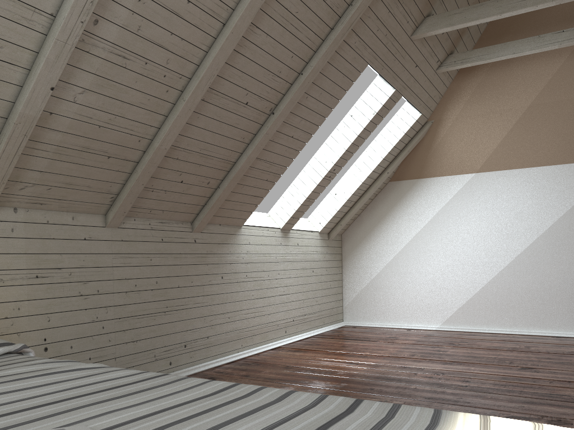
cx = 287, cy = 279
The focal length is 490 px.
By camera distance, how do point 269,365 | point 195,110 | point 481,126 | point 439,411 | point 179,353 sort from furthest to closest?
point 481,126, point 269,365, point 179,353, point 195,110, point 439,411

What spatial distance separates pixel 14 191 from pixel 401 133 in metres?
2.83

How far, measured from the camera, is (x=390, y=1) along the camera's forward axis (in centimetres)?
244

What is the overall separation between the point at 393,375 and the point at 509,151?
2213mm

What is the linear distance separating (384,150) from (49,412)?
365 centimetres

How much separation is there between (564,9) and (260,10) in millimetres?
2255

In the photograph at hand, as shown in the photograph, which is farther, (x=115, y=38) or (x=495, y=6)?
(x=495, y=6)

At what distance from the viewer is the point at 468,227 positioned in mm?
4037

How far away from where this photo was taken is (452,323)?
414cm

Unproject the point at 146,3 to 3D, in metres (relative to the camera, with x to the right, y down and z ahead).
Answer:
(-0.46, -0.90, 1.62)

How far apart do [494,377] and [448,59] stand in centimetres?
210

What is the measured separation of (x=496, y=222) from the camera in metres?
3.93

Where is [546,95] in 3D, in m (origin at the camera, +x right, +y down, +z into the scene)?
(1.81, -1.28, 3.43)

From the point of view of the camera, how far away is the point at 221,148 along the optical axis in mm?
2451

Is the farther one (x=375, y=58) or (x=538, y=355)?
(x=538, y=355)

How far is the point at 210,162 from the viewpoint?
248cm

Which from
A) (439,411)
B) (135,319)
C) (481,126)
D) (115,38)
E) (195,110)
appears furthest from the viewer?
(481,126)

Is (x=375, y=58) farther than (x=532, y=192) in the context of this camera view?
No

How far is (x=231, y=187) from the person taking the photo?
2705 mm

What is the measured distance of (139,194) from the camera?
2.32 meters

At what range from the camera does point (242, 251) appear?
10.6 feet

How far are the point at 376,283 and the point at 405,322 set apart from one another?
0.43 meters

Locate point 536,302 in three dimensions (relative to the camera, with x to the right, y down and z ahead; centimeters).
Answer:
(193, 18, 381)
